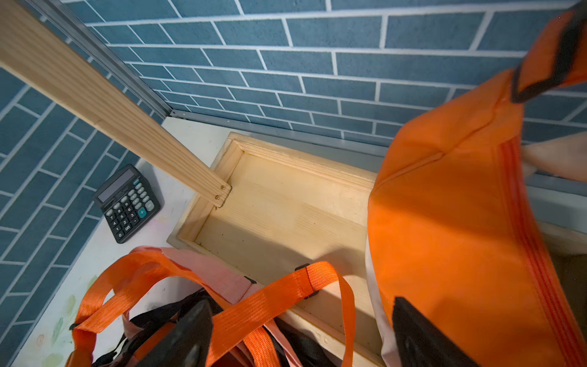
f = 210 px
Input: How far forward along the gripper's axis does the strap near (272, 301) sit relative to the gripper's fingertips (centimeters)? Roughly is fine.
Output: 12 centimeters.
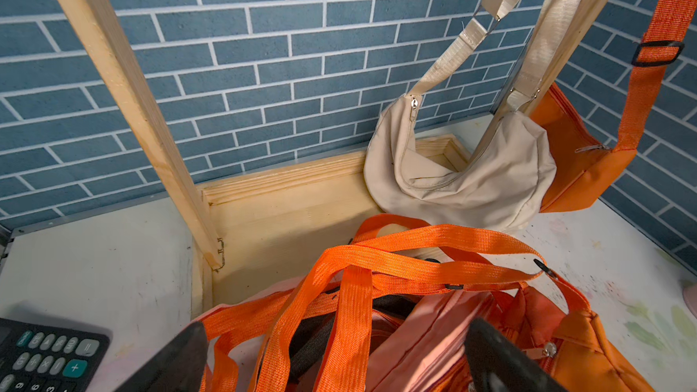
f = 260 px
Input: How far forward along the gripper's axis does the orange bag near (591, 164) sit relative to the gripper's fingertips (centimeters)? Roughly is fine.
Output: 24 centimeters.
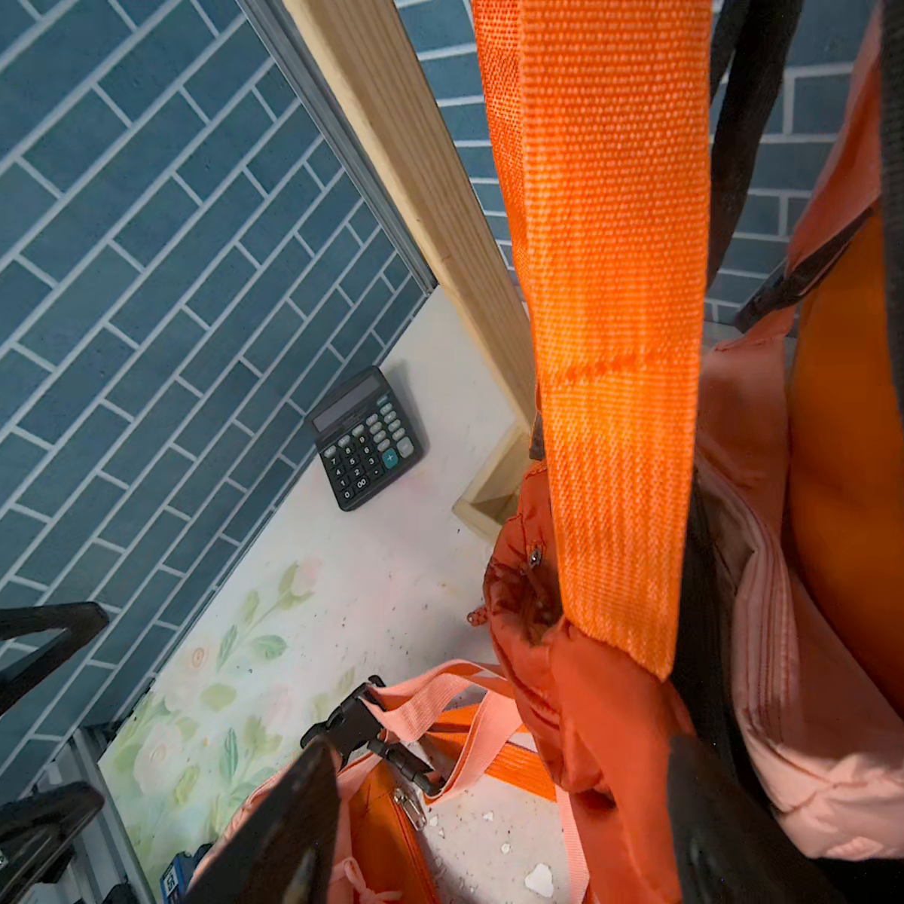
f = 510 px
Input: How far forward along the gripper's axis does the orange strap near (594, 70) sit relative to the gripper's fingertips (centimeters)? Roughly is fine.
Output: 4 centimeters.
